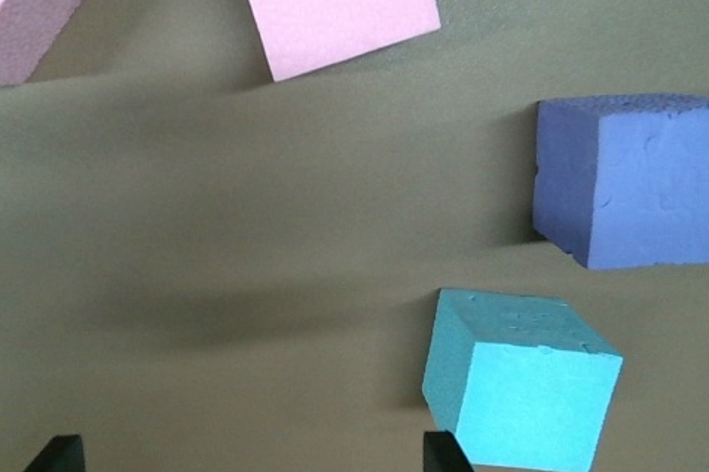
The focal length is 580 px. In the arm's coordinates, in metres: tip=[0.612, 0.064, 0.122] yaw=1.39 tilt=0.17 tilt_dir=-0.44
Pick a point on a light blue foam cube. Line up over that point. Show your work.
Light blue foam cube: pixel (520, 380)
Where the gripper would land: (279, 283)
Offset right in the image ≈ 0.101 m
Offset up in the image ≈ -0.021 m
Image right, in the arm's axes = (cos(yaw), sin(yaw)) = (cos(1.39), sin(1.39)) = (0.180, 0.984)
Image up, in the arm's axes = (-sin(yaw), cos(yaw)) = (-0.984, 0.180)
Move = offset right × image right + offset up × image up = 0.101 × (0.180, 0.984) + (-0.021) × (-0.984, 0.180) = (0.039, 0.096) m
New position = tip + move = (0.612, 0.064) + (0.039, 0.096) = (0.651, 0.160) m
Length of the move = √(0.039² + 0.096²) = 0.104 m
Already lined up (within 0.02 m)? 0.104 ≥ 0.02, so no
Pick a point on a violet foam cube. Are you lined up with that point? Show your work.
Violet foam cube: pixel (644, 180)
Where the gripper would land: (279, 283)
Offset right in the image ≈ 0.139 m
Offset up in the image ≈ 0.062 m
Image right, in the arm's axes = (cos(yaw), sin(yaw)) = (cos(1.39), sin(1.39)) = (0.180, 0.984)
Image up, in the arm's axes = (-sin(yaw), cos(yaw)) = (-0.984, 0.180)
Move = offset right × image right + offset up × image up = 0.139 × (0.180, 0.984) + 0.062 × (-0.984, 0.180) = (-0.036, 0.148) m
New position = tip + move = (0.612, 0.064) + (-0.036, 0.148) = (0.576, 0.212) m
Length of the move = √((-0.036)² + 0.148²) = 0.152 m
Lined up (within 0.02 m)? 0.152 ≥ 0.02, so no
